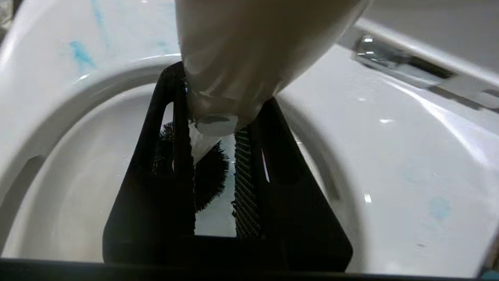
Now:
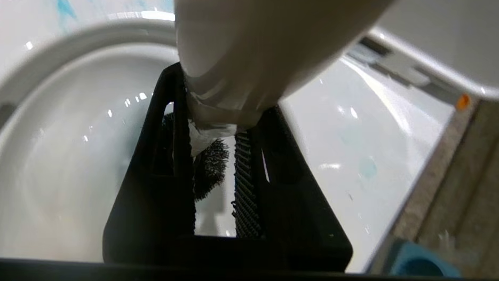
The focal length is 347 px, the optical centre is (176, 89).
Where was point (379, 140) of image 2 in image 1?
[448, 174]
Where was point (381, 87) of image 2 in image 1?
[446, 112]
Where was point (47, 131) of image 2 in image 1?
[78, 177]
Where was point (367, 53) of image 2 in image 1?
[423, 75]
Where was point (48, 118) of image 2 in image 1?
[78, 164]
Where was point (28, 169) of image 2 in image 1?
[62, 217]
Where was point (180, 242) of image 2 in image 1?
on the gripper
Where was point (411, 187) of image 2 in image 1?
[497, 229]
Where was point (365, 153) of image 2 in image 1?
[433, 190]
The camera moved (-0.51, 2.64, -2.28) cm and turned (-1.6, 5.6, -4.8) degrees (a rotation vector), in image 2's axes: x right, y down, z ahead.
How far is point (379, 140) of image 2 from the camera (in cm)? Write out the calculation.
Match in image 1: (448, 174)
Lens distortion: too large to triangulate
Depth by eye ≈ 28.4 cm
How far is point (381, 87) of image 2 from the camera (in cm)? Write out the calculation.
Match in image 1: (446, 112)
Lens distortion: small
With the camera's turn undone = (446, 112) rotated by (1.6, -5.6, 4.8) degrees = (393, 121)
Shift in y = 121 − 87 = 34 px
Pixels from centre = 121 − 89 = 32 px
Depth = (focal length × move down − pixels from centre × move ahead) ÷ shift = (347 × 2.64 − 32 × (-2.28)) ÷ 34 = (916.08 − (-72.96)) ÷ 34 = 989.04 ÷ 34 = 29.1 cm
